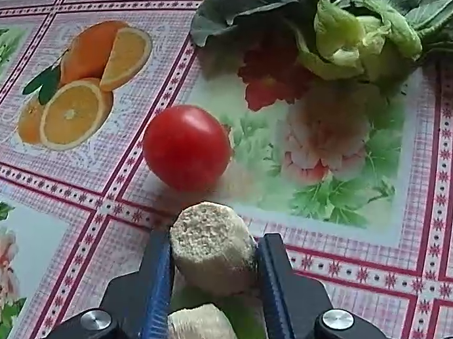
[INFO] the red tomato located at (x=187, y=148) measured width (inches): 1.3
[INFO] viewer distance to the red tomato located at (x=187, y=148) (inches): 5.2
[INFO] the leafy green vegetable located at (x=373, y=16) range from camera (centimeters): 14.5
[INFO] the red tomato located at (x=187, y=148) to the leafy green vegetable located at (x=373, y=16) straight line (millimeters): 89
